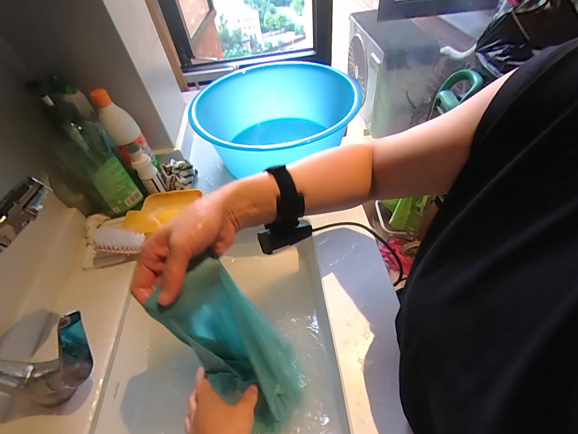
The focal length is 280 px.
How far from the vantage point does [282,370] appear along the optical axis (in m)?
0.427

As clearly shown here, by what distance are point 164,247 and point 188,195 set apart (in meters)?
0.365

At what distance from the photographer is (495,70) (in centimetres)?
100.8

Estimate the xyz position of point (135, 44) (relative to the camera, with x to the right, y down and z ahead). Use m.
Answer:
(-0.400, -0.448, 0.734)

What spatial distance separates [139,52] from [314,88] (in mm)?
480

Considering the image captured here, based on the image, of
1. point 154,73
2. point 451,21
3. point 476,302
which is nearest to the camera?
point 476,302

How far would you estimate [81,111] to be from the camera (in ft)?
1.779

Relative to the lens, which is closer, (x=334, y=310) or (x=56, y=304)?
(x=334, y=310)

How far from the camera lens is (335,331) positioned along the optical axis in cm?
43.3

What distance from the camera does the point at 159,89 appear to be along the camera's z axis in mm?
862

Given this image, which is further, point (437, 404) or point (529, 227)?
point (437, 404)

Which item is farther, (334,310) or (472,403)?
(334,310)

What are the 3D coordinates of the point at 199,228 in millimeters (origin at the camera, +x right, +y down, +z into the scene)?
(-87, 11, 274)

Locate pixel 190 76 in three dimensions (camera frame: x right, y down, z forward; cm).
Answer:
(-42.7, -60.7, 122.0)

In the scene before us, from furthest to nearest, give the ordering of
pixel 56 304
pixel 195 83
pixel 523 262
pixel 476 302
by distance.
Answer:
1. pixel 195 83
2. pixel 56 304
3. pixel 476 302
4. pixel 523 262

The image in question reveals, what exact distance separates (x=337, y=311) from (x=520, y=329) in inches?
10.93

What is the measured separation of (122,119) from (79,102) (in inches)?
2.89

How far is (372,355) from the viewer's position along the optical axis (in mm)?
400

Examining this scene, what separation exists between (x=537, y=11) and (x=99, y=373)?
150.2cm

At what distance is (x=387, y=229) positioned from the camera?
1543 millimetres

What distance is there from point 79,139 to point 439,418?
0.659m

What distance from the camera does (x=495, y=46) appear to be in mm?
1061

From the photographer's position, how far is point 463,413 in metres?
0.220
